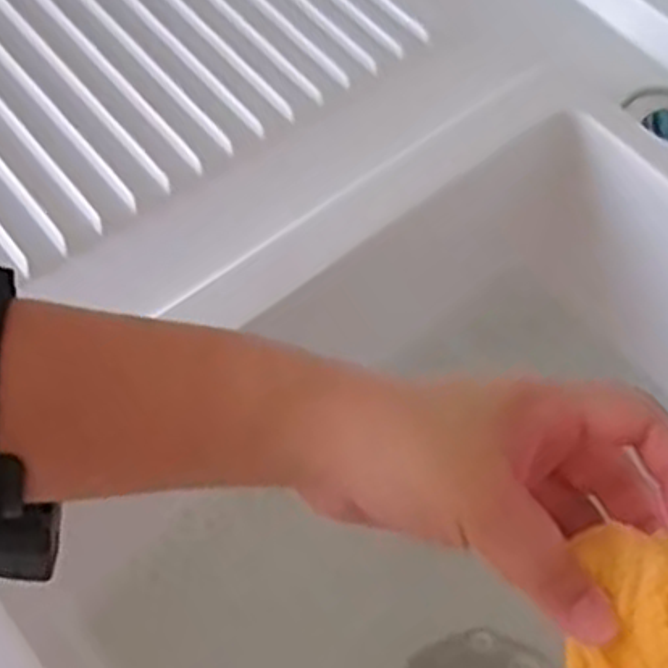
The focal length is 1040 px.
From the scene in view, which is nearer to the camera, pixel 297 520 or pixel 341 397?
pixel 341 397

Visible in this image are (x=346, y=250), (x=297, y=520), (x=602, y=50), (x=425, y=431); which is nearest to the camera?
(x=425, y=431)

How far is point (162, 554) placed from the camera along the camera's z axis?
1.883 ft

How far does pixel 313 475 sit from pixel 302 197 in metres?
0.23

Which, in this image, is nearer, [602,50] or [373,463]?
[373,463]

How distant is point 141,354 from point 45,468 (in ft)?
0.16

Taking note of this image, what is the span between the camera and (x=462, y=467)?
0.33m

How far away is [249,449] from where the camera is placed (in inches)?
13.40

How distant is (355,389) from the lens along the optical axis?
337mm

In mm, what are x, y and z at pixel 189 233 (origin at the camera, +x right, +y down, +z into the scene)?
(-73, -51, 519)

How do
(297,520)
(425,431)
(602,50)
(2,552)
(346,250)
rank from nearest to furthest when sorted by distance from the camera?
(425,431)
(2,552)
(346,250)
(297,520)
(602,50)

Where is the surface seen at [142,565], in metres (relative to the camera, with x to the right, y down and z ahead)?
(-0.103, 0.122, 0.568)

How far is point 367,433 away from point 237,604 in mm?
276

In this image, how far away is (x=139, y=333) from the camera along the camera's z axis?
347 millimetres

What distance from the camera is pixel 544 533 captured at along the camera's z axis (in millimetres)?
339

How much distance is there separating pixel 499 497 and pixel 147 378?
0.379 ft

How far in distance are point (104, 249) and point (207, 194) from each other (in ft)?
0.21

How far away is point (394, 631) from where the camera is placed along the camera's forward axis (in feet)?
1.91

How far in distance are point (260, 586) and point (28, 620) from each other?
0.412 ft

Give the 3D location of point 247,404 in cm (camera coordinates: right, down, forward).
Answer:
(-2.8, 2.2, 33.5)

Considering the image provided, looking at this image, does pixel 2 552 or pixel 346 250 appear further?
pixel 346 250

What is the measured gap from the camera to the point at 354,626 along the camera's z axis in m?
0.58

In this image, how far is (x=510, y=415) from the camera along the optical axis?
0.35m
